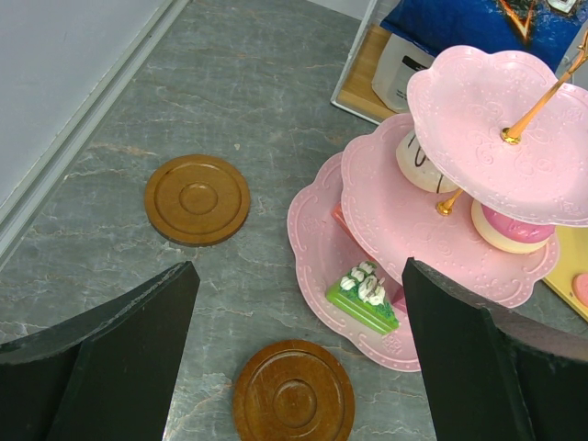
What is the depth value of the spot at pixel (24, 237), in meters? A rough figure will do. It's roughly 0.38 meters from the lens.
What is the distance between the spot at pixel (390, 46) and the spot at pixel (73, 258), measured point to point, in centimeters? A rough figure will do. 43 centimeters
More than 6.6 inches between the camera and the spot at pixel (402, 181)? yep
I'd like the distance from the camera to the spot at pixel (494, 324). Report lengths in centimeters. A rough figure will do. Estimated at 8 centimeters.
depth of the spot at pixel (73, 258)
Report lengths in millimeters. About 380 millimeters from the camera.
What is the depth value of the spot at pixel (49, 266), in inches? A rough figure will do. 15 inches from the camera.
